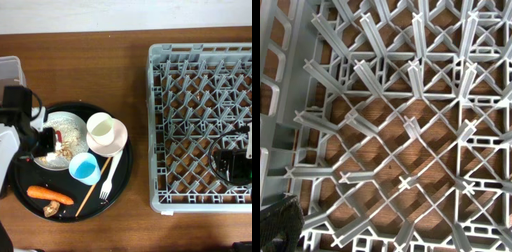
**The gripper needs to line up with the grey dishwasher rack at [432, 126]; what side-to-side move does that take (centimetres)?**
Right 2.8 centimetres

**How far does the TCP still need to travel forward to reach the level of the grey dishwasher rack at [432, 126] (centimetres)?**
19.3 centimetres

